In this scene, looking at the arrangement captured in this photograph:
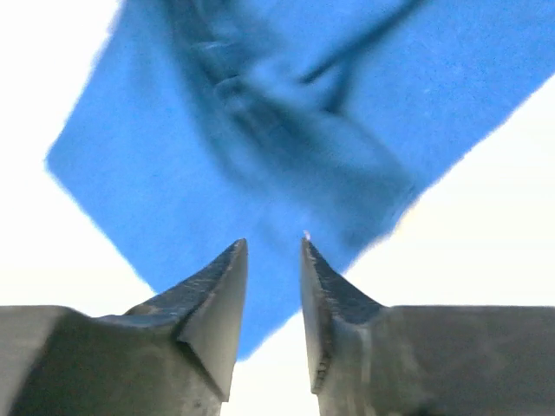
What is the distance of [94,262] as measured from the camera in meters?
0.28

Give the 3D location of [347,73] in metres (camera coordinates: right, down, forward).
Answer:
(0.031, -0.067, 0.170)

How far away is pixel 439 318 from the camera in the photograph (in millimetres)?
33

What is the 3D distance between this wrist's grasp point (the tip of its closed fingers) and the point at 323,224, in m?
0.05

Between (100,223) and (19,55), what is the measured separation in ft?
0.48

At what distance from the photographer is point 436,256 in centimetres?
18.1

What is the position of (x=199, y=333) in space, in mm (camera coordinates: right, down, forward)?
(-18, 26, 70)

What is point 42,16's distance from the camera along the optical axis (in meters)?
0.25

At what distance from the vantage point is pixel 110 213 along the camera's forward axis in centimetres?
25.8

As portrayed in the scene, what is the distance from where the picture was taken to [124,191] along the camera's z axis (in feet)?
0.80

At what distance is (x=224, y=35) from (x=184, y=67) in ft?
0.11

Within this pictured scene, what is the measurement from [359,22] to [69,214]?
267 millimetres

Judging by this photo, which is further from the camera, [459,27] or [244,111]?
[244,111]

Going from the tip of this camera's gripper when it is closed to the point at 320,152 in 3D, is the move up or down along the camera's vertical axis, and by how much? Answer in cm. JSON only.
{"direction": "up", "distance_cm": 4.8}

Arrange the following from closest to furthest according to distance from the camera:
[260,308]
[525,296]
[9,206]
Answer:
[525,296], [260,308], [9,206]

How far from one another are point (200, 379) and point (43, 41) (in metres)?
0.29

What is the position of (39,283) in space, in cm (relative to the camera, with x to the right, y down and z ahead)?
(-23.6, 7.5, 32.5)

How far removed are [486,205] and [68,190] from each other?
29.4 cm

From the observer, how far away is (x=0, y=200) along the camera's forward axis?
0.32 m

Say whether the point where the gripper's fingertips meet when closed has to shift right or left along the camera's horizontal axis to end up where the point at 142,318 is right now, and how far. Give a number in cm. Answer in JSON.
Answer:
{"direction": "left", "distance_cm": 2.2}

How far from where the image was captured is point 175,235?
0.24 meters

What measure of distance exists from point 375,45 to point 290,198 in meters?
0.09

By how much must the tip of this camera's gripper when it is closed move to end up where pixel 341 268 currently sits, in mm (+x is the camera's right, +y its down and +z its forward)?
(38, 17, 48)

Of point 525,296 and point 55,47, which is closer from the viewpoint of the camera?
point 525,296

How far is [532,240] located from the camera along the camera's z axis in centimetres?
16.2

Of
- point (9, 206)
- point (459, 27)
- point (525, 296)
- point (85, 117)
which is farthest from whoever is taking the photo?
point (9, 206)

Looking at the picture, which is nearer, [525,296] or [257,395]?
[525,296]
